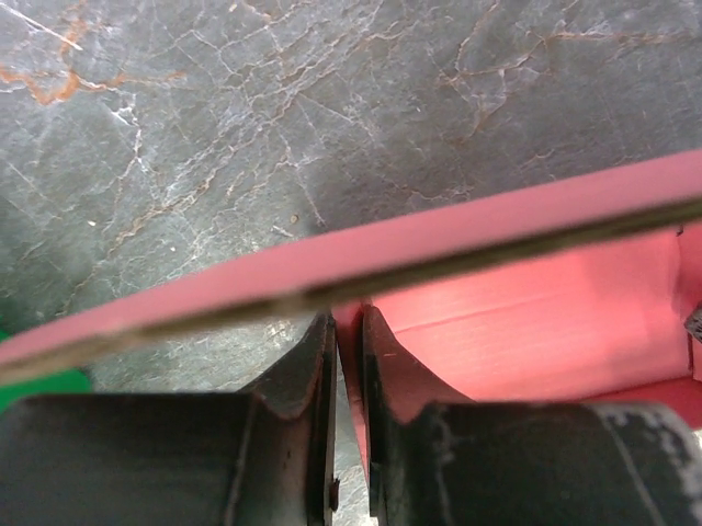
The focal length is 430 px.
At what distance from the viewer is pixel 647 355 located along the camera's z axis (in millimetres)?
155

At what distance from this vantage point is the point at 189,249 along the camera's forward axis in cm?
15.0

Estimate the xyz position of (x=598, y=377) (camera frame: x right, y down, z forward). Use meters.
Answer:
(0.088, 0.042, 0.156)

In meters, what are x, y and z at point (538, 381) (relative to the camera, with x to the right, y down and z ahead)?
(0.066, 0.043, 0.156)

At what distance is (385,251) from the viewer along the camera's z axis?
147 mm

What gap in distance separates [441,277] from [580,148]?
6.4 cm

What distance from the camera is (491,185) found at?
0.15 m

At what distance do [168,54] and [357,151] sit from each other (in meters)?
0.07

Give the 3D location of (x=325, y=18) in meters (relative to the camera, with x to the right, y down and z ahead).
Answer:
(-0.011, -0.080, 0.138)

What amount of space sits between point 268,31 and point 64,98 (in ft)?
0.23

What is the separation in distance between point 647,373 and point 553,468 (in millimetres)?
158

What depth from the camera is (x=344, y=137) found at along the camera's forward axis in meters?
0.14

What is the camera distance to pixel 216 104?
142 mm

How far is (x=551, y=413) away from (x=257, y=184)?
0.13 metres

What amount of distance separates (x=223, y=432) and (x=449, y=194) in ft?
0.42

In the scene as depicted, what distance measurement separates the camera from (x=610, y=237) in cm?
14.6

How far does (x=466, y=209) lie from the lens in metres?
0.15

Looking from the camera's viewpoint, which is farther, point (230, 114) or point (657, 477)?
point (230, 114)

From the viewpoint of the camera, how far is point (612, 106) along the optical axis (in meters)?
0.14

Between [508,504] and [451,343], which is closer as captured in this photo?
[508,504]

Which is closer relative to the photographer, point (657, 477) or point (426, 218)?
point (657, 477)
